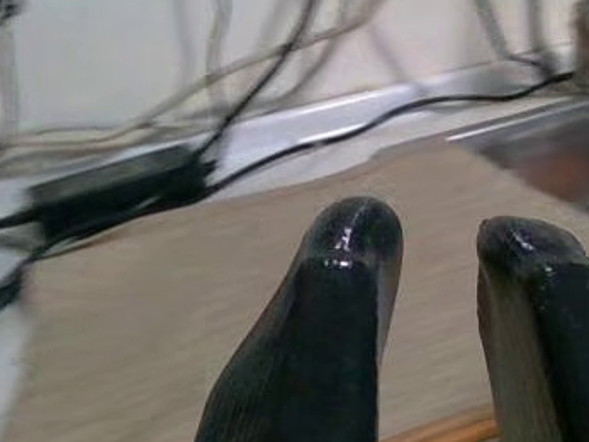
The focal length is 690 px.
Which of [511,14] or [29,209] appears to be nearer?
[29,209]

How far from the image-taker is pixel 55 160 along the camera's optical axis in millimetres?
553

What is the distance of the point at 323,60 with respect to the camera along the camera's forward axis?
0.604m

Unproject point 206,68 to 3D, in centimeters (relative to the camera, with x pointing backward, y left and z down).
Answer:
(-57.0, 7.2, -12.5)

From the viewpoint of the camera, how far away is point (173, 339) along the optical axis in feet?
1.187

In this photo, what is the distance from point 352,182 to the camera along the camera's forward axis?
49.6cm

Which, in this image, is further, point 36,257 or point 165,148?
point 165,148

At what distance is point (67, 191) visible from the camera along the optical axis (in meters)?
0.514

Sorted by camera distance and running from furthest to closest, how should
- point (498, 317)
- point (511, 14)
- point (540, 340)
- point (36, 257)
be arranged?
point (511, 14) > point (36, 257) > point (498, 317) > point (540, 340)

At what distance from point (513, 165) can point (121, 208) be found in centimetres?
31.8

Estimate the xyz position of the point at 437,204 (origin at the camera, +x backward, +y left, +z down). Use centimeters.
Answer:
(-44.9, -9.5, -1.0)

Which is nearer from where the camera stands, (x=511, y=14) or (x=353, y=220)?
(x=353, y=220)

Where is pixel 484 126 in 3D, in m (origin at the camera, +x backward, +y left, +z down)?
(-0.565, -0.161, -0.079)

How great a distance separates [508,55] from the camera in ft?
2.185

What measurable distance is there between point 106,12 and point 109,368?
0.298 metres

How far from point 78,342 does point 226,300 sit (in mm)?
78

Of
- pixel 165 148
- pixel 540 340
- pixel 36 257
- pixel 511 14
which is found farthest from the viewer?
pixel 511 14

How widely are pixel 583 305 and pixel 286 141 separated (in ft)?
1.747

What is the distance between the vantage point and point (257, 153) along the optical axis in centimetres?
57.9

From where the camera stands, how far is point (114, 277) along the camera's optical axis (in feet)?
1.394

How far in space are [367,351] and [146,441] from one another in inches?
9.98

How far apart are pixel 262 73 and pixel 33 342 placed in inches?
11.51

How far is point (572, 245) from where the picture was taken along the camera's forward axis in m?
0.086
